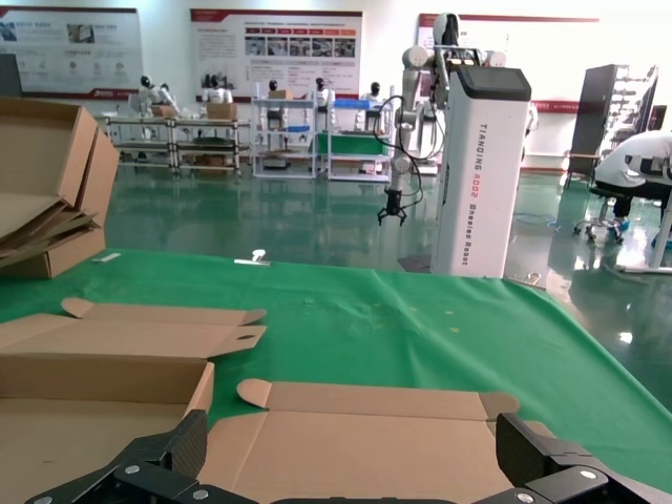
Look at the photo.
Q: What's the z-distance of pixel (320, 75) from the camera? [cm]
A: Around 591.6 centimeters
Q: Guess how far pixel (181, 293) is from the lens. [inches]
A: Around 27.7 inches
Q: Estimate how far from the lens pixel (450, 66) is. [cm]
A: Around 174.2 centimeters
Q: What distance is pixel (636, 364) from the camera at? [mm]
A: Around 1830 millimeters
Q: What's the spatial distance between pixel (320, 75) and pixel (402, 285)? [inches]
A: Around 228.1 inches
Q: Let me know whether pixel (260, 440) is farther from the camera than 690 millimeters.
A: No
